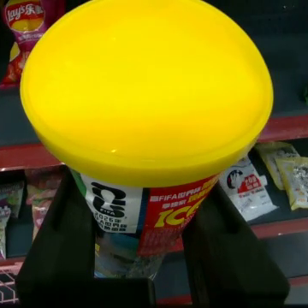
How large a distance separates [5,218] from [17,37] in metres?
0.50

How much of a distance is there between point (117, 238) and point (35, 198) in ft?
2.56

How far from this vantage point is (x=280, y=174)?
0.96 meters

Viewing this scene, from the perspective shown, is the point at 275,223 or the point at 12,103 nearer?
the point at 12,103

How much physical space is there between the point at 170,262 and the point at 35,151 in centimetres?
88.0

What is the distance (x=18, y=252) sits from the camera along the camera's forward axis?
701 mm

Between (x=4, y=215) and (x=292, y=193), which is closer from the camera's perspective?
(x=4, y=215)

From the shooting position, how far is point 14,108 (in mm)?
476

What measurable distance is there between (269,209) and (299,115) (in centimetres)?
44.8

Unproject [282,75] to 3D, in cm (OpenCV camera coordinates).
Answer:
(24.9, -15.4, 59.1)

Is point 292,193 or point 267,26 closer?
point 267,26

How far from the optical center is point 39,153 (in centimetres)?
41.6

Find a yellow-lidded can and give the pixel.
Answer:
(145, 86)

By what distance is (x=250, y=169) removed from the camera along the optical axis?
3.012 ft

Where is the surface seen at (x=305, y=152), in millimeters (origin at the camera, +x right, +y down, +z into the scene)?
(509, -6, 1027)

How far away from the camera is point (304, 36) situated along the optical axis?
732 millimetres

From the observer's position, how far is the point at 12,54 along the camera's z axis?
1.663 ft

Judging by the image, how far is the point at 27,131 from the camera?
0.43 metres
